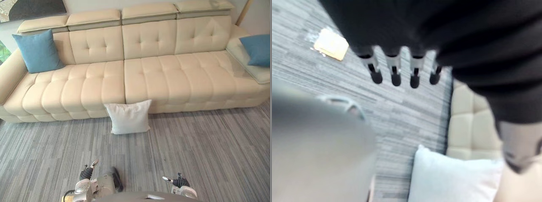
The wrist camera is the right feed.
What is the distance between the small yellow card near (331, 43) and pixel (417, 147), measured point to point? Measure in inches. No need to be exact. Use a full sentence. From the small yellow card near (331, 43) to pixel (417, 147) it is 26 in.
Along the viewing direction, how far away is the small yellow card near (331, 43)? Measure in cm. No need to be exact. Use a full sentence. Looking through the camera, the small yellow card near (331, 43) is about 56 cm away.
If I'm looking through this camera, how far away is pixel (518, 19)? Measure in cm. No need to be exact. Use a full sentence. Pixel (518, 19) sits 6 cm from the camera.
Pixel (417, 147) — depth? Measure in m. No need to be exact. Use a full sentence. The distance between the lens and pixel (417, 147) is 0.71 m.
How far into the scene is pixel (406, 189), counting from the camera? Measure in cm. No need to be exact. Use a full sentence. From the viewpoint of this photo, pixel (406, 189) is 63 cm away.
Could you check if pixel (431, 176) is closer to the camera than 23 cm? no
